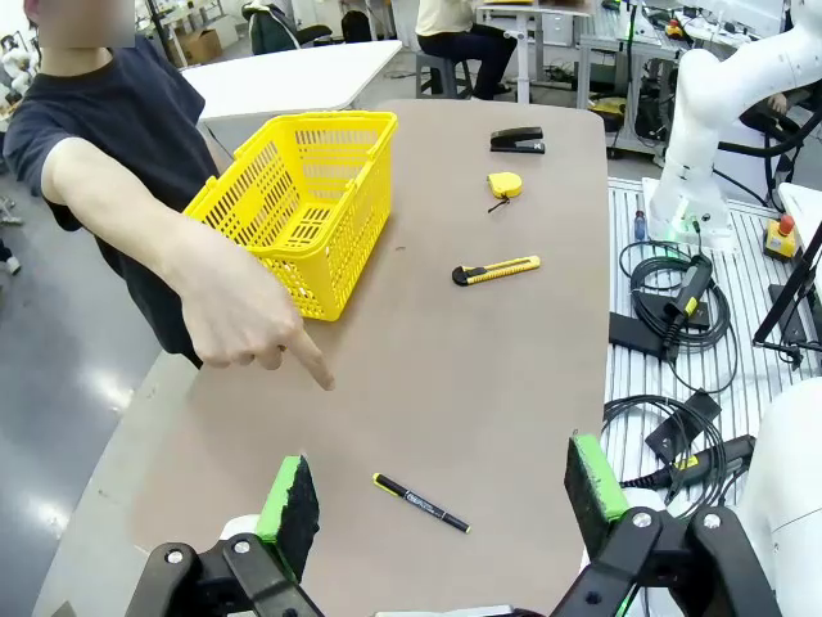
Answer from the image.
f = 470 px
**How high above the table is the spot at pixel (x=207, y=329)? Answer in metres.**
0.285 m

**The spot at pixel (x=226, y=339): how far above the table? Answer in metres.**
0.276 m

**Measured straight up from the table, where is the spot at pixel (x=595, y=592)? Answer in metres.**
0.459 m

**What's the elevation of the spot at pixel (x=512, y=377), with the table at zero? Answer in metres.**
0.000 m

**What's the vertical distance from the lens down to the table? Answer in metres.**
0.549 m

